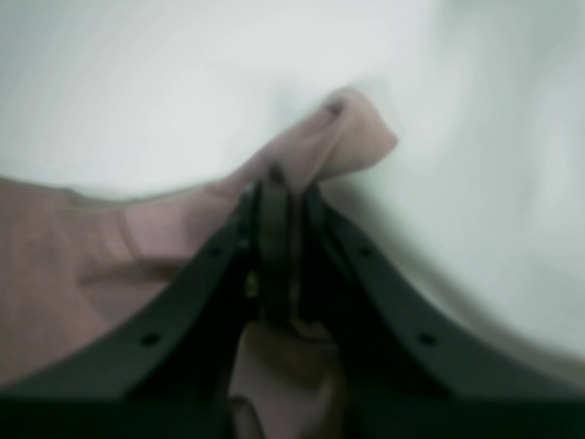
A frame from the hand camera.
Query: Which is at less depth: pixel (x=126, y=416) or pixel (x=194, y=281)?
Result: Pixel (x=126, y=416) is closest.
Query: Quick one: depth of pixel (x=134, y=367)?
Result: 2 in.
Query: From where the camera is, is pixel (x=173, y=323) the more distant one compared to pixel (x=30, y=411)?
Result: Yep
Query: Estimate the distance between the camera and pixel (x=501, y=383).
Result: Maybe 2 in.
